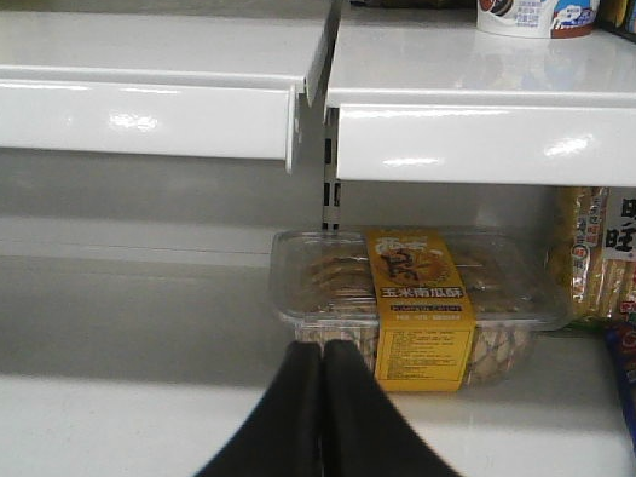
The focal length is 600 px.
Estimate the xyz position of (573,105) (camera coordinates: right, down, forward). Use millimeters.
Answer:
(94, -49, 221)

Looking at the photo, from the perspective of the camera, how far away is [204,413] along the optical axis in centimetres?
48.6

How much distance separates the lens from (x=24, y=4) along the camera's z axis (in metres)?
0.444

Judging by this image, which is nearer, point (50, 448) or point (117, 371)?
point (50, 448)

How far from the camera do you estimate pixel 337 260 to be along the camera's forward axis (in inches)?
20.88

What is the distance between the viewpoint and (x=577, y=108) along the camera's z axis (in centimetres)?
21.9

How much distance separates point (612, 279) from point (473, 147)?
41.2 cm

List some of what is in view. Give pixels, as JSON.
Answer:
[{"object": "clear biscuit box", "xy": [418, 309]}]

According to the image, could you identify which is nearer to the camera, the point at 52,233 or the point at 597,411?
the point at 597,411

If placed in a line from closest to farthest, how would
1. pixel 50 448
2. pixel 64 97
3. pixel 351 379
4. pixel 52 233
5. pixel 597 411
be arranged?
1. pixel 351 379
2. pixel 64 97
3. pixel 50 448
4. pixel 597 411
5. pixel 52 233

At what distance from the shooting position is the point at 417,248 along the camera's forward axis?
21.20 inches

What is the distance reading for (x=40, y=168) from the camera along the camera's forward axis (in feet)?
2.151

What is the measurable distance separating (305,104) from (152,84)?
6.4 cm

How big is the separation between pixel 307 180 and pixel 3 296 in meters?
0.343

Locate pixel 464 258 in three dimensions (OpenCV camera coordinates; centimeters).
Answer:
(13.1, 1.8, 53.1)

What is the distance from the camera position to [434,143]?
0.223m

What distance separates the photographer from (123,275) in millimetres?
675

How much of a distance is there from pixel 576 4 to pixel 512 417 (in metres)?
0.314
